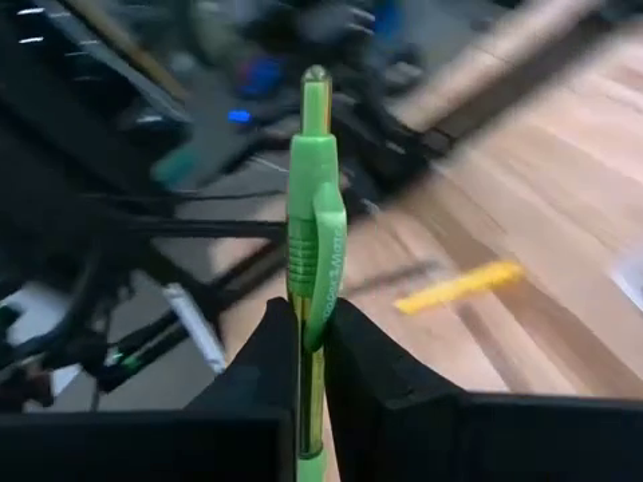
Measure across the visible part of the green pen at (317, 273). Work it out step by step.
Actual span ≈ 1.2 cm
Opposite edges: (288, 273), (342, 273)
Span in pixels = 342 - 288 = 54 px
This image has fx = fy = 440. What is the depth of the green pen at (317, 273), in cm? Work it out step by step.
Depth = focal length · actual span / span in pixels = 440 · 1.2 / 54 = 9.8 cm
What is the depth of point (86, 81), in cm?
318.7
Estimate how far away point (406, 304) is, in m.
0.52
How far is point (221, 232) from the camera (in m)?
0.64
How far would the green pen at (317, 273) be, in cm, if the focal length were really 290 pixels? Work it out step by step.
Depth = focal length · actual span / span in pixels = 290 · 1.2 / 54 = 6.4 cm
